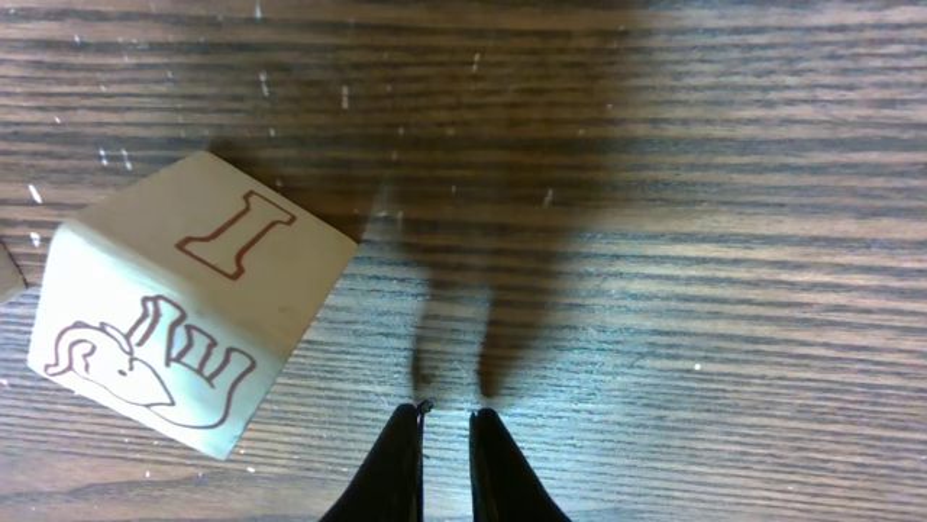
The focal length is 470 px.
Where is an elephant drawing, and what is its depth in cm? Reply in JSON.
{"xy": [128, 376], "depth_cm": 6.3}
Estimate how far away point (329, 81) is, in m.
0.07
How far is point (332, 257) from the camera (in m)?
0.08
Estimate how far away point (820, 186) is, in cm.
7.0
